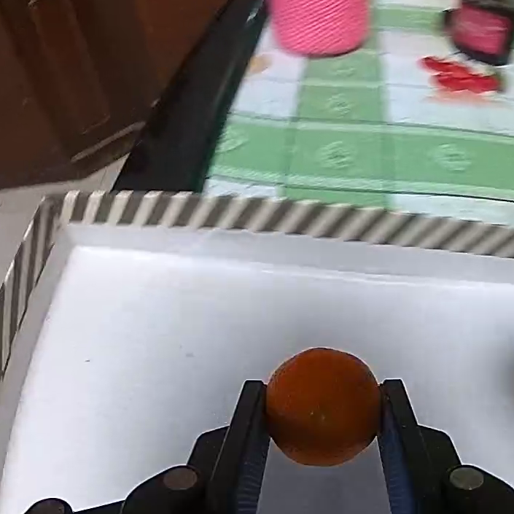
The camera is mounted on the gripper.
[request] Can you confirm whether the small round brown-orange fruit at x=320, y=408 is wider than 1 cm? (yes/no)
[reply] Yes.
[request] To put the dark bottle where the small round brown-orange fruit at x=320, y=408 is, should it go right or left in the photo?
[reply] left
[request] is the small round brown-orange fruit at x=320, y=408 down or up from the dark bottle in the frame
[reply] down
[request] i need to know: does the dark bottle go farther from the camera or closer to the camera when it's moved to the small round brown-orange fruit at x=320, y=408?
[reply] closer
